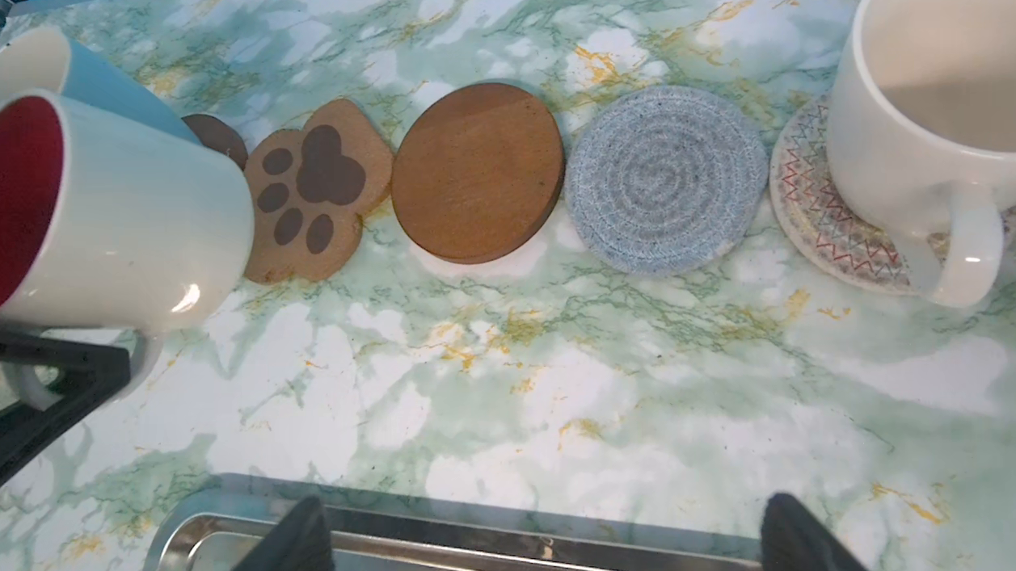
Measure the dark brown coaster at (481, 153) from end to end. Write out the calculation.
Actual size ≈ 11.3 cm
Endpoints: (478, 84), (478, 262)
Size in pixels = 262 − 84 = 178 px
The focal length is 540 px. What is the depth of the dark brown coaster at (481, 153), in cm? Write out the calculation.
Distance from the camera = focal length × actual size / size in pixels = 540 × 11.3 / 178 = 34.3 cm
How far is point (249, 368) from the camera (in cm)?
33.9
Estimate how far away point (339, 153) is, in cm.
37.0
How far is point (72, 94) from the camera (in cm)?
29.5
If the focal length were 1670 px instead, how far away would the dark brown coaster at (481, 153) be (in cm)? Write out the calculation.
Distance from the camera = focal length × actual size / size in pixels = 1670 × 11.3 / 178 = 106.0 cm
